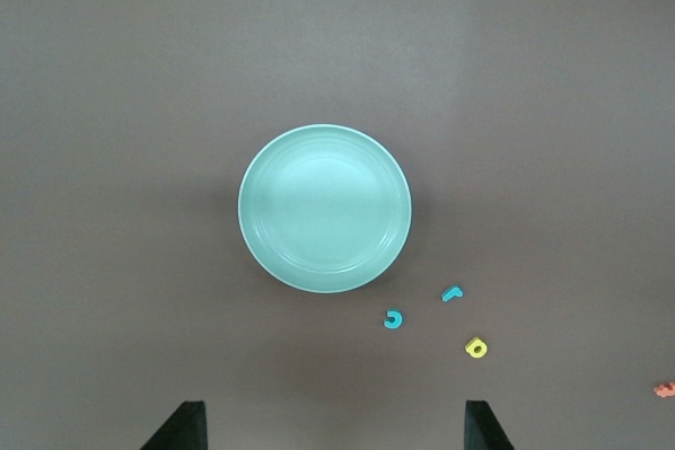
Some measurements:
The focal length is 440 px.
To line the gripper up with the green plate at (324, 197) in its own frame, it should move 3.8 centimeters left and 8.7 centimeters up.
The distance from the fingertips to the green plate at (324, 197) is 37.6 centimeters.
